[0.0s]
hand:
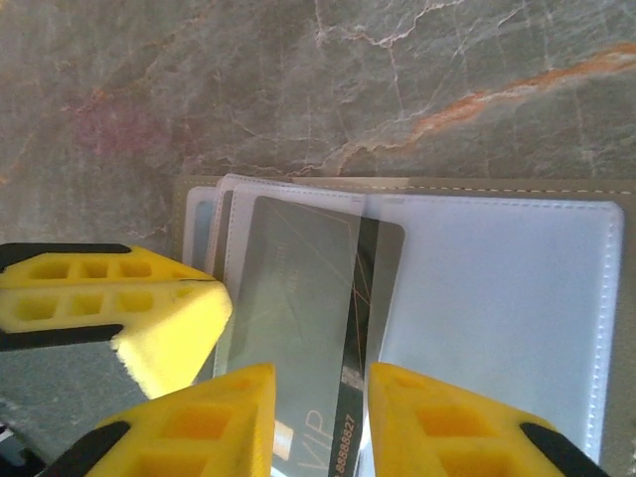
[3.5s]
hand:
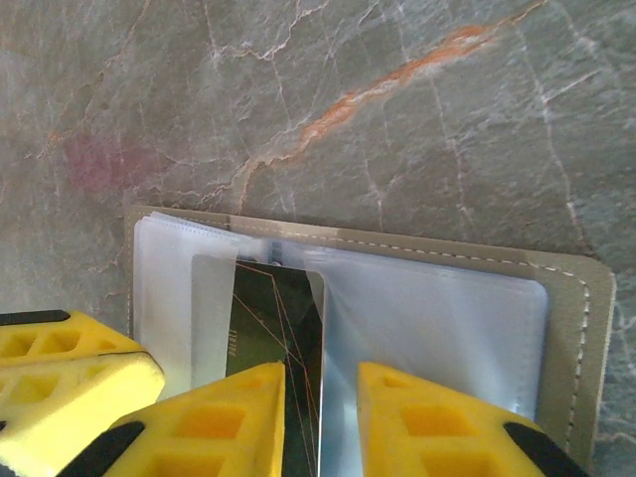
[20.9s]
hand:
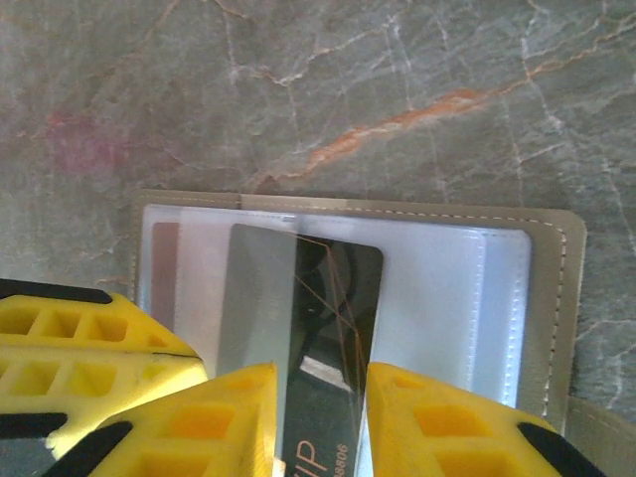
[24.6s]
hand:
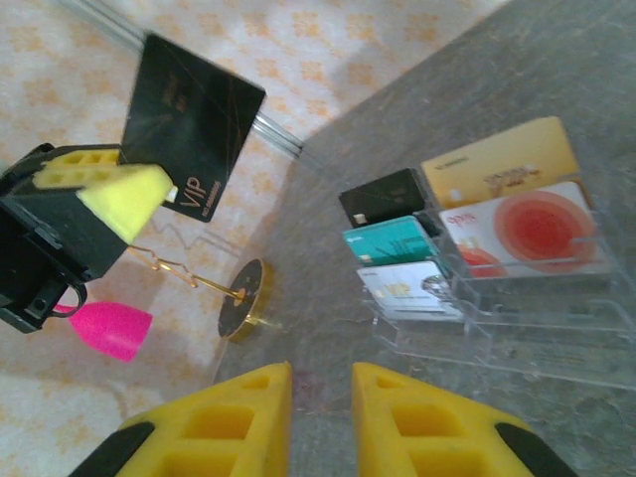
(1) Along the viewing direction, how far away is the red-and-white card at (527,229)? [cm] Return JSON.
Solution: {"result_cm": 22.4}
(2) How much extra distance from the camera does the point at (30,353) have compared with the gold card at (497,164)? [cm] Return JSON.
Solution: {"result_cm": 38.5}
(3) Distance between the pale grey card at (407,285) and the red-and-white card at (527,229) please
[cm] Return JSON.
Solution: {"result_cm": 10.9}
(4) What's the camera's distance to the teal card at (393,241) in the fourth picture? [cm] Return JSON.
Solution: {"result_cm": 30.7}
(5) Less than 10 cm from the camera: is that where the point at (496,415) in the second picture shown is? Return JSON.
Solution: {"result": true}
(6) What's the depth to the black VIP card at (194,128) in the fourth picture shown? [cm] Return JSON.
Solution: {"result_cm": 18.1}
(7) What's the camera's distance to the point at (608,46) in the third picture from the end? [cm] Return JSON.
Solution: {"result_cm": 6.7}
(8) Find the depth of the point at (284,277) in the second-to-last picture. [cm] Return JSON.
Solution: {"result_cm": 12.2}
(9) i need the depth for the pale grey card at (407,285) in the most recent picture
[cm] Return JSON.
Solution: {"result_cm": 31.0}
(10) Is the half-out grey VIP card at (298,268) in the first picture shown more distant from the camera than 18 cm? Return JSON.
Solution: {"result": false}
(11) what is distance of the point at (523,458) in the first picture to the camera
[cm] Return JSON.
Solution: {"result_cm": 5.5}
